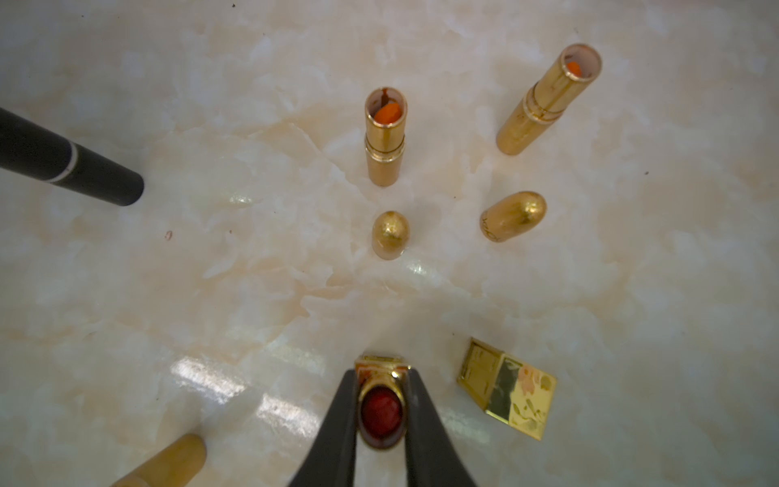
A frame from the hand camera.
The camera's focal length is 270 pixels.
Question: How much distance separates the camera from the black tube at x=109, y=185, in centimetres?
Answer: Approx. 14.0 cm

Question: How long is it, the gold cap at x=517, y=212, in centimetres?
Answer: Approx. 3.6 cm

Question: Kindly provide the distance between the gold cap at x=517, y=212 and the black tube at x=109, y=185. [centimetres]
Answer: Approx. 20.3 cm

